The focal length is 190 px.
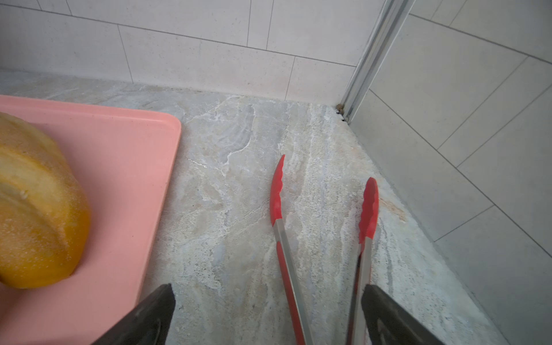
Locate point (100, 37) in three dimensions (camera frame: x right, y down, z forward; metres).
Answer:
(-0.272, -0.232, 0.321)

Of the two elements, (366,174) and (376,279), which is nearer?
(376,279)

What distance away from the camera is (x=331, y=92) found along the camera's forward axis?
45.1 cm

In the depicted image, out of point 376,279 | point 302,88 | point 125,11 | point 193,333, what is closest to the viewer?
point 193,333

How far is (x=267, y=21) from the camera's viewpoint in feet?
1.124

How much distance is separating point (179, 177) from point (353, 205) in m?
0.217

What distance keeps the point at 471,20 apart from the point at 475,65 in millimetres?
59

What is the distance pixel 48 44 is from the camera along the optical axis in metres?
0.315

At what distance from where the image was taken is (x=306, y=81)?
1.395ft

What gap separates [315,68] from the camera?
41.1 cm

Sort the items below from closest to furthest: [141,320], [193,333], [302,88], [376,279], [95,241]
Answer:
[141,320], [193,333], [95,241], [376,279], [302,88]

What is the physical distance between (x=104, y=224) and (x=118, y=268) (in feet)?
0.142

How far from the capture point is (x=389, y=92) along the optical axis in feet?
1.208

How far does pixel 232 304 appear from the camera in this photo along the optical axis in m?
0.154

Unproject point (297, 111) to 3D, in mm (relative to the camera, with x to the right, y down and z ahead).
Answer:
(62, -141, 388)

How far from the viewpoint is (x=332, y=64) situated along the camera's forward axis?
41.0 centimetres

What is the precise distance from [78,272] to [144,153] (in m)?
0.130

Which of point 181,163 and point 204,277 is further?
point 181,163

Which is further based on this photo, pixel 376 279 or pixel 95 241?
pixel 376 279

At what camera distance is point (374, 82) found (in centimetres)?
39.7

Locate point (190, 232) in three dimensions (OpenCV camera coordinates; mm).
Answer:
(-72, 41, 185)

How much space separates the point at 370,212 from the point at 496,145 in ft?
0.599

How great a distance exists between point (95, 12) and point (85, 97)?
12.8 centimetres
